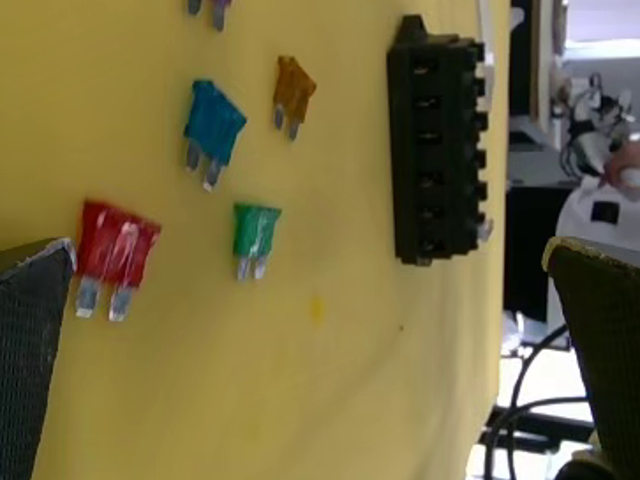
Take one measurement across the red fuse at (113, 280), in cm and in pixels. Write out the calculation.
Real span ≈ 1.8 cm
Opposite edges: (109, 318), (122, 211)
Apparent span = √((122 - 109)² + (318 - 211)²) = 108 px
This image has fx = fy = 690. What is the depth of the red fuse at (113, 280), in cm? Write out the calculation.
Distance from the camera = focal length × real span / apparent span = 690 × 1.8 / 108 = 11.5 cm
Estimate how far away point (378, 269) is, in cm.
27.0
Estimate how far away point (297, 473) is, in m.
0.194
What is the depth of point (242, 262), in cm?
16.1
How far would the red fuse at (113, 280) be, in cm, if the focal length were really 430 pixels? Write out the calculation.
Distance from the camera = focal length × real span / apparent span = 430 × 1.8 / 108 = 7.2 cm
